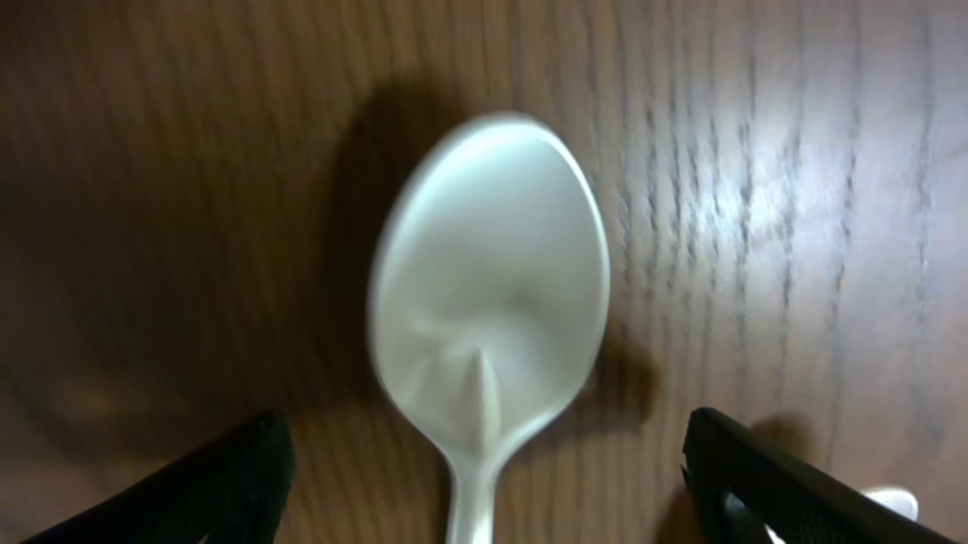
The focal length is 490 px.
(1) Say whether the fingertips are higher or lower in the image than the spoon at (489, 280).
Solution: lower
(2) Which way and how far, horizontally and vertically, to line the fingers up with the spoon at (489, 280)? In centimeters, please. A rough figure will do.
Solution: 0 centimetres right, 4 centimetres up
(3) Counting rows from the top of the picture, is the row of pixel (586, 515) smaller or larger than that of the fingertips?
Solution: larger
